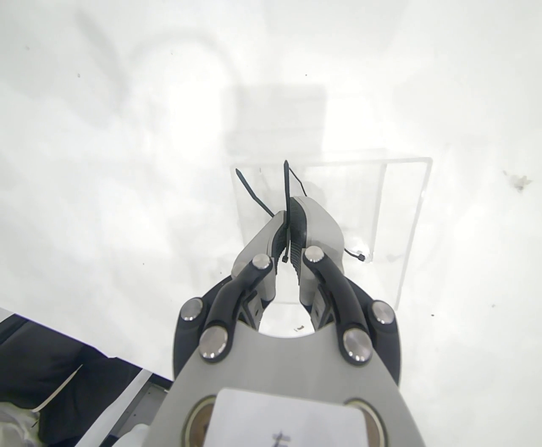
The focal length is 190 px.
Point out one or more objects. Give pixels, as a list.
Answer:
- clear tray [407,237]
- black zip tie [287,199]

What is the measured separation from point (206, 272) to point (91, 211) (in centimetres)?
11.4

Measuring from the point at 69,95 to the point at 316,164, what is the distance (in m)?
0.182

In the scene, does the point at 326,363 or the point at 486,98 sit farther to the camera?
the point at 486,98

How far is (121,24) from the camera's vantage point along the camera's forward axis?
4.51 inches

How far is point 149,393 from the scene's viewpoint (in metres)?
0.513

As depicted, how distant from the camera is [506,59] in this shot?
101 mm

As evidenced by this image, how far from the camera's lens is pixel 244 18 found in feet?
0.353

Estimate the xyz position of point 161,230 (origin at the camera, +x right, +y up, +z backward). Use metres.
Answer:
(-0.112, -0.019, -0.168)

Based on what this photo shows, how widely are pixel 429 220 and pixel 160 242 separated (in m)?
0.224

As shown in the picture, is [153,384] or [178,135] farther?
[153,384]

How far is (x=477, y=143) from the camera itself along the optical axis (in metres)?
0.117

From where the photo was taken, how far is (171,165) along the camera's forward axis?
144 mm

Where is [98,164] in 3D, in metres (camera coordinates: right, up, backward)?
(-0.151, 0.036, -0.150)

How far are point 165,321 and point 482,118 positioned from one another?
328mm

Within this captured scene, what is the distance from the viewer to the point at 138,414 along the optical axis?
0.456 m

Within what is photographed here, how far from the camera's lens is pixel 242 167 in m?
0.139

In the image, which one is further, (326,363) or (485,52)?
(485,52)
